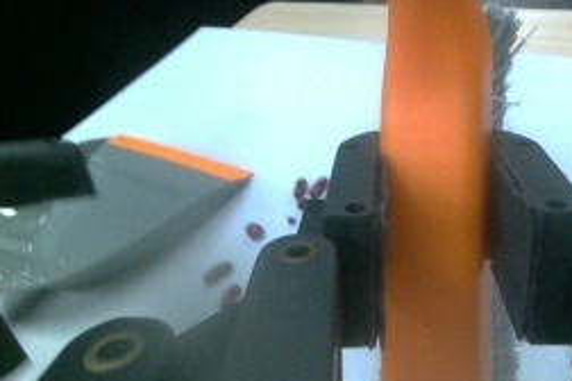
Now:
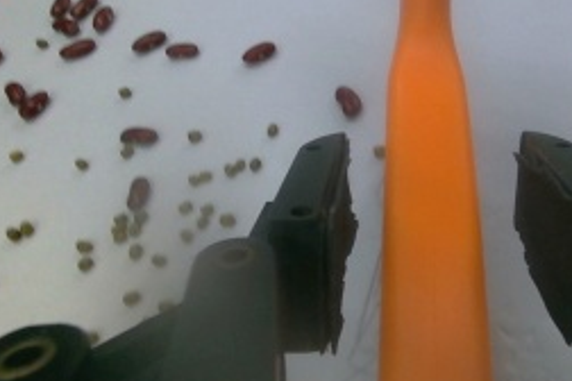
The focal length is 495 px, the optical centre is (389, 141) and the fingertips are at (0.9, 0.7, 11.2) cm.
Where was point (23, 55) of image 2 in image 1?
[279, 231]
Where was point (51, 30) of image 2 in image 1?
[296, 209]
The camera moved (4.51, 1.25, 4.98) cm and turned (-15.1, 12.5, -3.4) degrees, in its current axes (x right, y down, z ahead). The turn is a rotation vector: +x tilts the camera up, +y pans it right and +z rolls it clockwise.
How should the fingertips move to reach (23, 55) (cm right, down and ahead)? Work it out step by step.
Same point in image 1: (279, 231)
Lens distortion: small
Without the rotation = (279, 231) rotated by (15.1, -12.5, 3.4) degrees = (158, 90)
Parallax in x = 158 - 23 = 135 px
Pixels from centre = 158 - 389 = -231 px
Depth = (focal length * move right - pixels from centre * move ahead) / parallax = (495 * 4.51 - (-231) * 4.98) / 135 = (2232.45 - (-1150.38)) / 135 = 3382.83 / 135 = 25.1 cm
Right of the camera ~ -18.8 cm
Down from the camera ~ -4.4 cm
Offset = (right, down, depth) - fingertips = (-18.8, -4.4, 25.1) - (0.9, 0.7, 11.2) = (-19.7, -5.1, 13.9) cm
Between the fingers? no
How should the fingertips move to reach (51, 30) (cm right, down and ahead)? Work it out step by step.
Same point in image 1: (296, 209)
Lens distortion: small
Without the rotation = (296, 209) rotated by (15.1, -12.5, 3.4) degrees = (177, 68)
Parallax in x = 177 - 51 = 126 px
Pixels from centre = 177 - 389 = -212 px
Depth = (focal length * move right - pixels from centre * move ahead) / parallax = (495 * 4.51 - (-212) * 4.98) / 126 = (2232.45 - (-1055.76)) / 126 = 3288.21 / 126 = 26.1 cm
Right of the camera ~ -18.0 cm
Down from the camera ~ -5.9 cm
Offset = (right, down, depth) - fingertips = (-18.0, -5.9, 26.1) - (0.9, 0.7, 11.2) = (-18.9, -6.6, 14.9) cm
Between the fingers? no
